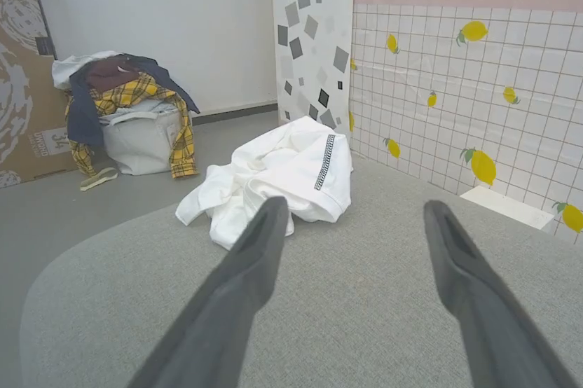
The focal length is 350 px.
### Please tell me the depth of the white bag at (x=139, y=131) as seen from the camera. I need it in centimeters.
Somewhere near 130.0 centimeters.

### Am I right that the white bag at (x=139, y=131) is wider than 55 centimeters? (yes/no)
no

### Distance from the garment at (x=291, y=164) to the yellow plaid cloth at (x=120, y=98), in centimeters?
That's roughly 114.0 centimeters.

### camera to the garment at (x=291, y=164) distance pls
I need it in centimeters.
Approximately 40.6 centimeters.

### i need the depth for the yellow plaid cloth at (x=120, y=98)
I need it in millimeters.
Looks like 1228 millimeters.

